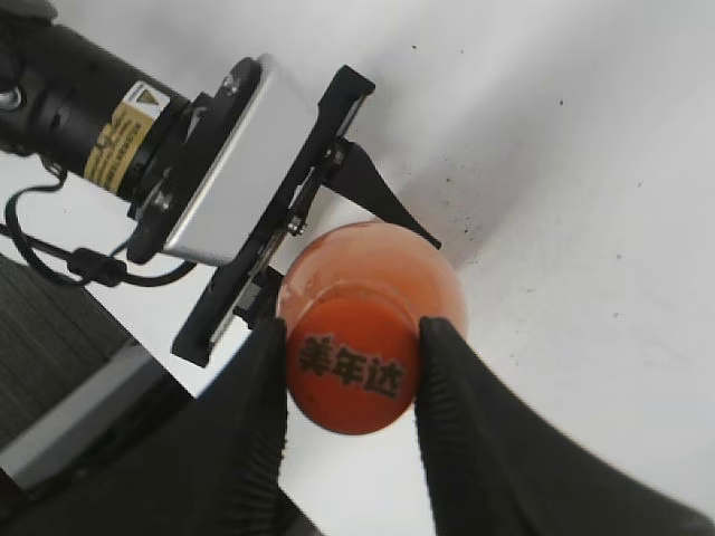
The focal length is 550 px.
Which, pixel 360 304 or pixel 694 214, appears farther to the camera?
pixel 694 214

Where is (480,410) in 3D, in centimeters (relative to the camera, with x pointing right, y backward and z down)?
(1.8, -8.2, 2.4)

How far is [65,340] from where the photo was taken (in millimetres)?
1173

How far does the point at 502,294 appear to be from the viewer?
35.4 cm

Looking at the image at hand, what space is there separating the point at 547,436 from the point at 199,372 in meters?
0.33

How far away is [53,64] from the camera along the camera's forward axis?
0.738 ft

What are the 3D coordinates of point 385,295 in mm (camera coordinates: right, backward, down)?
(6, -125, 11)

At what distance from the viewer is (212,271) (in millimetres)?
369

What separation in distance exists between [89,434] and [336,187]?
0.55m

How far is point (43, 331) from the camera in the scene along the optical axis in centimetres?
117.7

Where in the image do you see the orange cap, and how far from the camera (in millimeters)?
(351, 374), 114 millimeters

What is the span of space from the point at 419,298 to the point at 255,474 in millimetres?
70

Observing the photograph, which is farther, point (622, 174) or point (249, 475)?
point (622, 174)

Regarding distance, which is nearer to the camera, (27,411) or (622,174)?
(622,174)

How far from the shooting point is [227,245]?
188mm

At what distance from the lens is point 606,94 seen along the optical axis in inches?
13.51

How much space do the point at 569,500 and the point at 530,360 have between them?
310mm

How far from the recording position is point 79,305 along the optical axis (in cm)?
116.6
